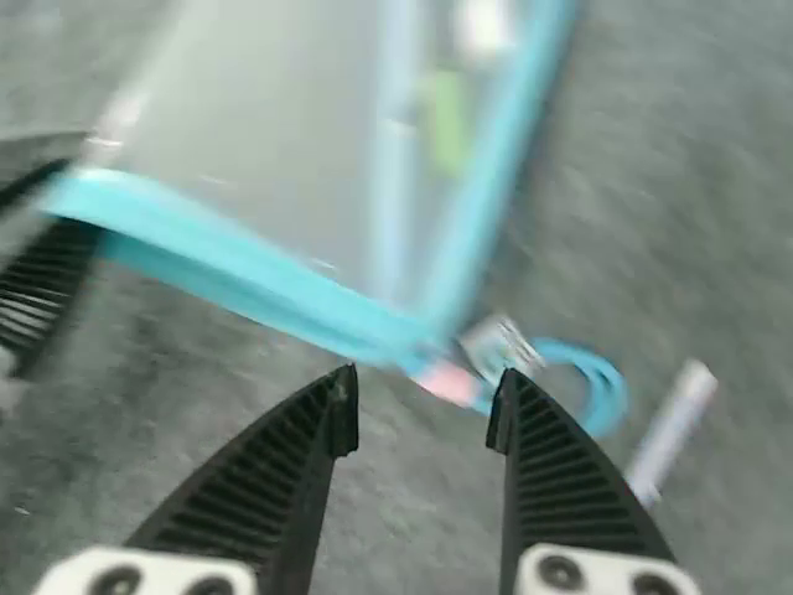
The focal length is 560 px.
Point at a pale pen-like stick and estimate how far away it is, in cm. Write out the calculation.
Pixel: (670, 428)
Endpoints: (651, 423), (686, 442)
Size in the image = √((686 - 651)² + (442 - 423)²) = 40 px
Actual size ≈ 2.1 cm
Depth = focal length · actual size / size in the image = 560 · 2.1 / 40 = 29.4 cm
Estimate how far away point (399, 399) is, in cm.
27.2
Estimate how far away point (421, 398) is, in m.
0.27
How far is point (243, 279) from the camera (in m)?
0.16
